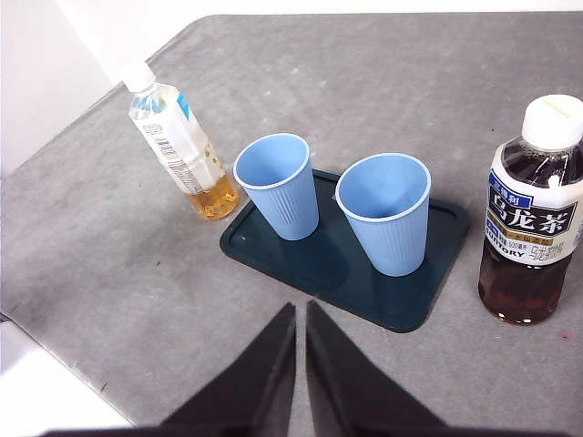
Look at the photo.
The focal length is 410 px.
### Depth reading at point [466, 220]?
About 0.443 m

### Depth reading at point [161, 179]?
About 0.643 m

### Depth reading at point [209, 213]?
About 0.545 m

### Depth reading at point [434, 80]?
About 0.615 m

